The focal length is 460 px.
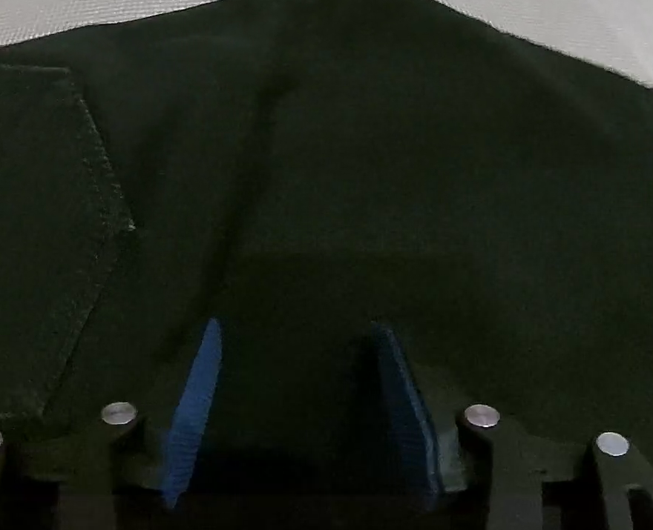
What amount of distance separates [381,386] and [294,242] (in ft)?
0.157

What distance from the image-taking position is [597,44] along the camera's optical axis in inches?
8.93

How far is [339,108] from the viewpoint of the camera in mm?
153

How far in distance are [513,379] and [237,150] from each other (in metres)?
0.112

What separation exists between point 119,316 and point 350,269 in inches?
2.58

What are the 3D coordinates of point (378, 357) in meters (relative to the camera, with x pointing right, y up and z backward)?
(0.014, -0.026, -0.124)

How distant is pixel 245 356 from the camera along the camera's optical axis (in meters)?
0.119

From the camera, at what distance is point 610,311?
14.4cm

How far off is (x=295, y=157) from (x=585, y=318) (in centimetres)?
11.4

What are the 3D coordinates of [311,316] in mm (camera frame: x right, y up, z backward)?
(-4, -14, -125)

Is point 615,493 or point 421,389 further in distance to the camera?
point 421,389

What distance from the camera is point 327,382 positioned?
12.1 centimetres

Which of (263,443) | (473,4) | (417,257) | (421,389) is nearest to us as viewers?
(421,389)

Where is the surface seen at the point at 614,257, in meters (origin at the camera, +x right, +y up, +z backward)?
(0.112, -0.001, -0.154)

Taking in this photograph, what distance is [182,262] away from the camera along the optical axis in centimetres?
12.2

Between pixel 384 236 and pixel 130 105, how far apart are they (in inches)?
3.70

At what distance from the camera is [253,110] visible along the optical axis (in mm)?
146

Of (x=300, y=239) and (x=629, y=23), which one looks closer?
(x=300, y=239)

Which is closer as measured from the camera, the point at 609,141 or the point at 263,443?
the point at 263,443

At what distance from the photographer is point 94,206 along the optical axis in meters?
0.122

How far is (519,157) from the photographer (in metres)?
0.162

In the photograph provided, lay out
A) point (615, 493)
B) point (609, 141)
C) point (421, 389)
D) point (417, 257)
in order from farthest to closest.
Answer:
point (609, 141) > point (417, 257) > point (421, 389) > point (615, 493)

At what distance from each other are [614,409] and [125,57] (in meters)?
0.217
